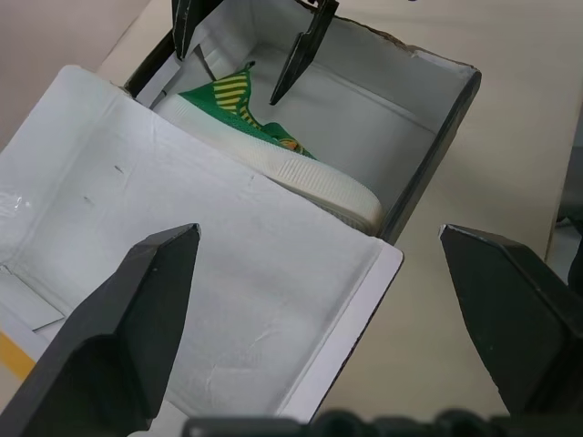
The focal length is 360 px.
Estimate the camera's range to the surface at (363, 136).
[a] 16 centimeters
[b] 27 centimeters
b
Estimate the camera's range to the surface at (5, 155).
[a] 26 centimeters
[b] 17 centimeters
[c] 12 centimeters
b
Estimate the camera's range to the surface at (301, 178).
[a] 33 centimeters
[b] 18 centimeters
b
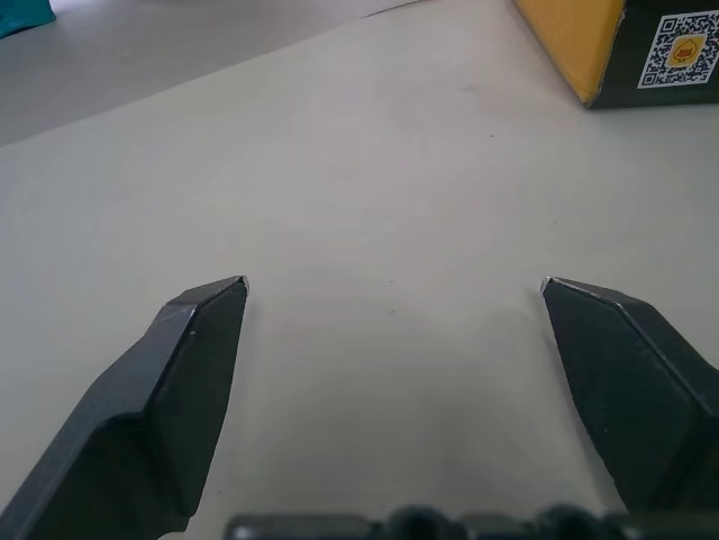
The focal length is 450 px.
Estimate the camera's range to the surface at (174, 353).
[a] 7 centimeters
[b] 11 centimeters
a
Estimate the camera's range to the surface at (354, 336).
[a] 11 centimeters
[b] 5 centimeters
a
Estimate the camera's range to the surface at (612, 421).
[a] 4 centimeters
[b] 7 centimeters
b
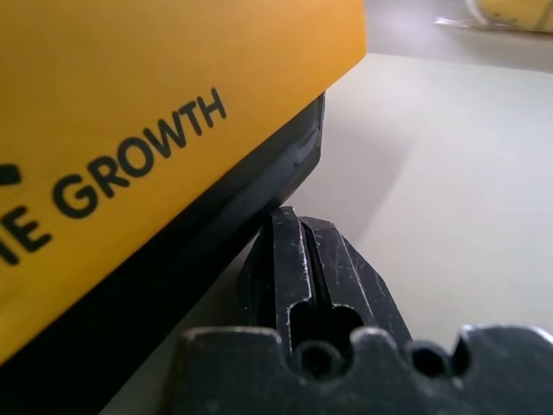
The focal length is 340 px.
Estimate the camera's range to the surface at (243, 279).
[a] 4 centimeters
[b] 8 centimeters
b
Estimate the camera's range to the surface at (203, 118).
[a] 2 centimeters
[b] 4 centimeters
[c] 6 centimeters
c
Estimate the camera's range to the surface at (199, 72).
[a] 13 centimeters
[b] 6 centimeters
b
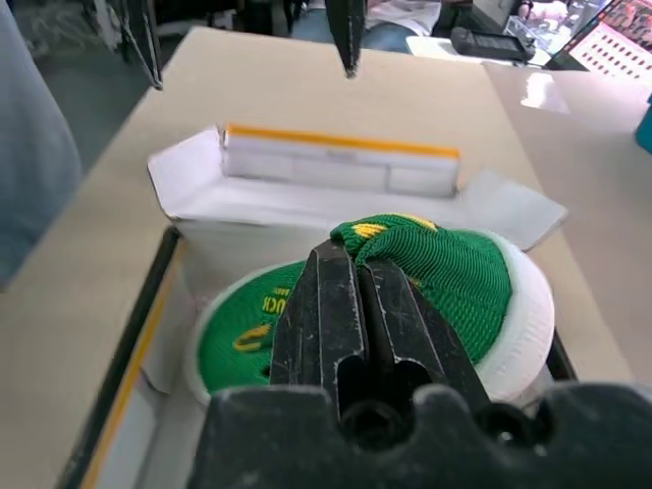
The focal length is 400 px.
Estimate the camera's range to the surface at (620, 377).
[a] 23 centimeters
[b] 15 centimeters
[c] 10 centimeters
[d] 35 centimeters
a
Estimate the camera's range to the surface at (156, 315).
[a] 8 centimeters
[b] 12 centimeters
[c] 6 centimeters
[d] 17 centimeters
d
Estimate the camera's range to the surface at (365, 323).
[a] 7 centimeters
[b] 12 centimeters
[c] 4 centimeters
a
